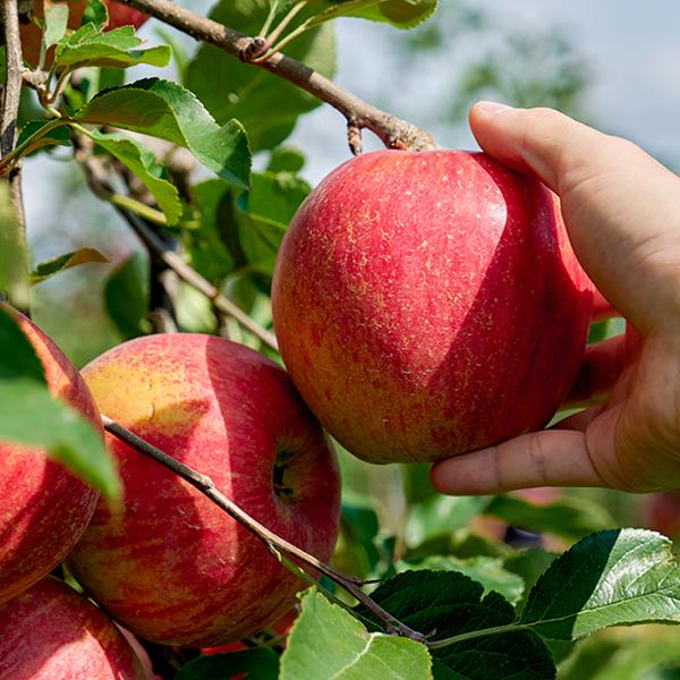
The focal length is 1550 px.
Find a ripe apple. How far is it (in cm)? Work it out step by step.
Pixel: (428, 305)
Edge pixels: (297, 214), (562, 396)
Size in the image = √((562 - 297)² + (396 - 214)²) = 321 px
Physical size ≈ 8.3 cm
Depth = focal length · physical size / size in the image = 1550 · 8.3 / 321 = 40.1 cm
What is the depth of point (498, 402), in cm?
40.4
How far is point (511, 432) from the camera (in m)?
0.415
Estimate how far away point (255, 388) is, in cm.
41.6
